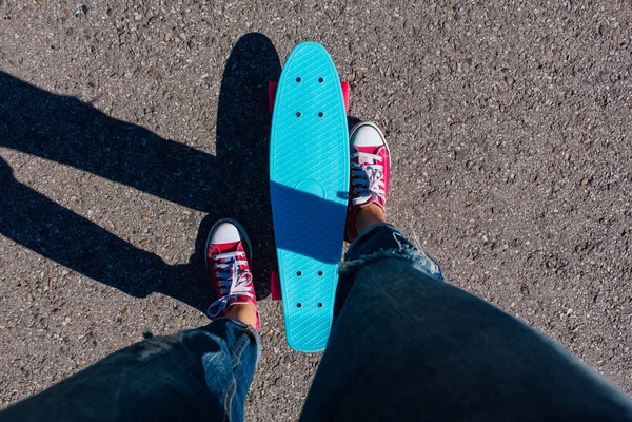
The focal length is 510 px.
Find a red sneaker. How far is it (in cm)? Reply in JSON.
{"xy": [367, 172], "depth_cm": 96.8}
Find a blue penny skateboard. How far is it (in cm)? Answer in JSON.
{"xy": [309, 190], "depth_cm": 93.4}
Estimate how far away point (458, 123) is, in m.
0.972
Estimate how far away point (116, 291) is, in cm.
98.4
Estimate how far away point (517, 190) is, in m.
0.991
